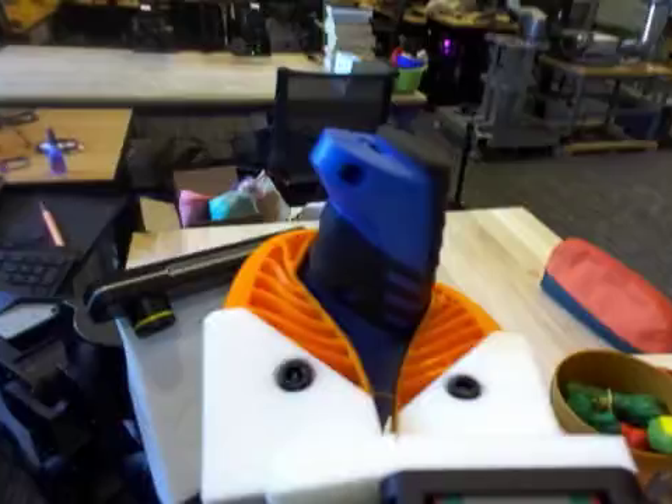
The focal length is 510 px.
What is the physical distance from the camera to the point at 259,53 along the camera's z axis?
9.296 ft

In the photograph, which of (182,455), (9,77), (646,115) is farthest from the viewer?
(646,115)

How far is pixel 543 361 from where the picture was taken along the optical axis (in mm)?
661

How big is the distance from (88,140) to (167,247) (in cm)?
88.3

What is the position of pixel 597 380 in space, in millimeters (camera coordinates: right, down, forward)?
(284, 140, 536)

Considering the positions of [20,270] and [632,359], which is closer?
[632,359]

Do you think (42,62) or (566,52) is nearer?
(42,62)

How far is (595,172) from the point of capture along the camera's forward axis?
383.8cm

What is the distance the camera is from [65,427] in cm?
35.3

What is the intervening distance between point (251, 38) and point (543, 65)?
253.2 cm

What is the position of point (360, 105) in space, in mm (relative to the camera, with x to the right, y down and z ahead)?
(91, -531, 1849)

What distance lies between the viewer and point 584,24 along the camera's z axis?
4334 mm

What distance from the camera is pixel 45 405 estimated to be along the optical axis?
1.104 feet

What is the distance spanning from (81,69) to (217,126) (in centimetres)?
91.9

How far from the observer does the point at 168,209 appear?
1188mm

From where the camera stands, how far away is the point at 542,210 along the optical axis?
318.9 centimetres

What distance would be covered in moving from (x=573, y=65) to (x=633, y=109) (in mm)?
1022

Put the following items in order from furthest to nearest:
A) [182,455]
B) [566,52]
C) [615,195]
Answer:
1. [566,52]
2. [615,195]
3. [182,455]

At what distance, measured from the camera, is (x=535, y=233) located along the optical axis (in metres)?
0.97

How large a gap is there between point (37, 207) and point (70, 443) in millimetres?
665

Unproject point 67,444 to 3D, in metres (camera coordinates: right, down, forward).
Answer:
(-0.176, 0.127, 0.356)

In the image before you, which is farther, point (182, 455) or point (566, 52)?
point (566, 52)

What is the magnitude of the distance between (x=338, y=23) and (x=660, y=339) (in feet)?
6.93
